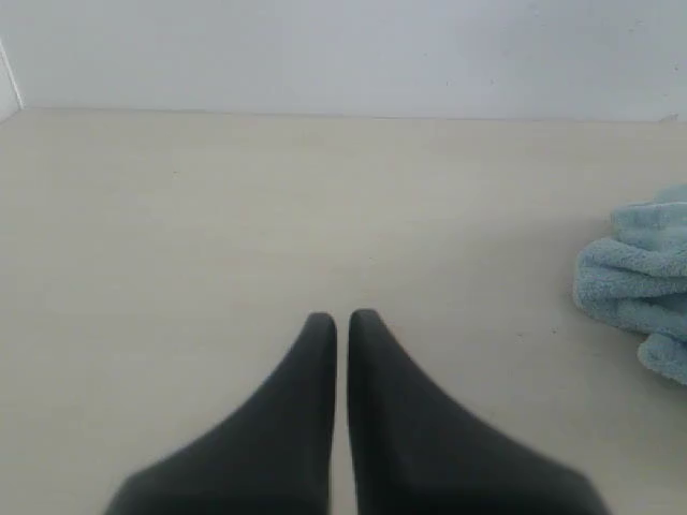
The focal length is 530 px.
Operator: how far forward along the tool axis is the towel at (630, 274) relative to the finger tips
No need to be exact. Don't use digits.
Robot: two hundred twelve millimetres
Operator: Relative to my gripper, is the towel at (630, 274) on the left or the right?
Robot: right
